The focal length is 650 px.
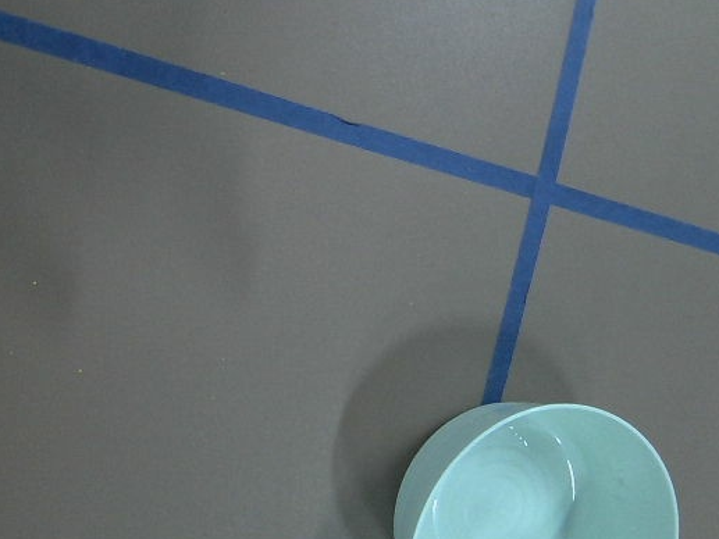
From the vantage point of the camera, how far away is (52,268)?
235mm

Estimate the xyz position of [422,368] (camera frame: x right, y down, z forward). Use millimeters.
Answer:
(27, 43, 282)

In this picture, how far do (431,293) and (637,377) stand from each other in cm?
11.5

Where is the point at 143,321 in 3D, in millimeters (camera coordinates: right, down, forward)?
(-84, 20, 246)

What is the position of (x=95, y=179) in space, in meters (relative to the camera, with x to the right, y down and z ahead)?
(-0.099, -0.034, 0.238)

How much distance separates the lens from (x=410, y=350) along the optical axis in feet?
0.92

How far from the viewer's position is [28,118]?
229 mm

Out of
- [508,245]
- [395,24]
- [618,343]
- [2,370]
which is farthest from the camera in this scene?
[618,343]

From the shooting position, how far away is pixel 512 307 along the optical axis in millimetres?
292

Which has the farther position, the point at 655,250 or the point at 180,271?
the point at 655,250

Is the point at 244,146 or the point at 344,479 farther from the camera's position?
the point at 344,479

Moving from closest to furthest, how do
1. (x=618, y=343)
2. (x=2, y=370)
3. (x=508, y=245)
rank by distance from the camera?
(x=2, y=370)
(x=508, y=245)
(x=618, y=343)

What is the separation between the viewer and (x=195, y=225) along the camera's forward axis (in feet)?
0.82

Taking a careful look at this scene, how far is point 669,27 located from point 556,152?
82 mm

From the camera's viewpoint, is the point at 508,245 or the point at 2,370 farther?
the point at 508,245

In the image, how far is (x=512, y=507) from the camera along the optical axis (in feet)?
0.97

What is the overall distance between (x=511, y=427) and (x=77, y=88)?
8.92 inches

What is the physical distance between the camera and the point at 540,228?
29.4cm

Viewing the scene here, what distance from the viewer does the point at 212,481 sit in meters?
0.26

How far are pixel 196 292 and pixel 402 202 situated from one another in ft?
0.30

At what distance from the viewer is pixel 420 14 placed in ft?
0.89

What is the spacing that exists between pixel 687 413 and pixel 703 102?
0.15 metres

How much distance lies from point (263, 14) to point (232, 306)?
11.5 centimetres
